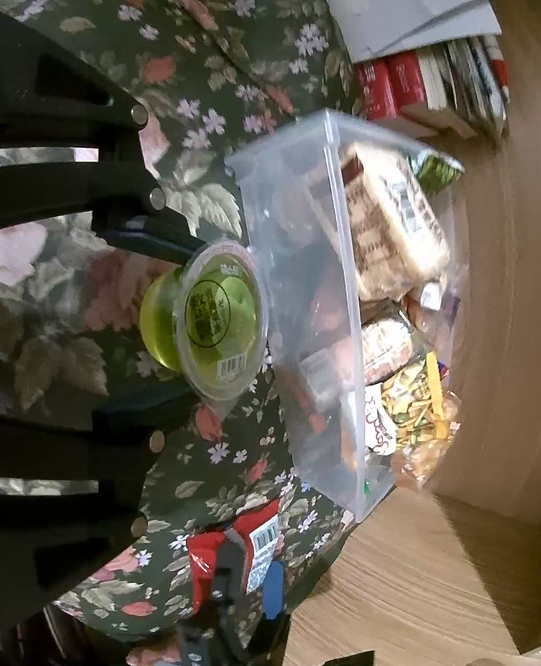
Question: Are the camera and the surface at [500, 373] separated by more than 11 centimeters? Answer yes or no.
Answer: yes

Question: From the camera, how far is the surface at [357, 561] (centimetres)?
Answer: 31.3 centimeters

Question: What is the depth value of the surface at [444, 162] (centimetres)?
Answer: 13.4 centimeters

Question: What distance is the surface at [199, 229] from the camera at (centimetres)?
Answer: 14.5 centimeters

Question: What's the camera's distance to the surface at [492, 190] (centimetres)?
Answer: 21.2 centimeters

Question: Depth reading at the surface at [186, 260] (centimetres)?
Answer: 9.4 centimeters

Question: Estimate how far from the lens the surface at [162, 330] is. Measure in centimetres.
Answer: 9.4 centimeters

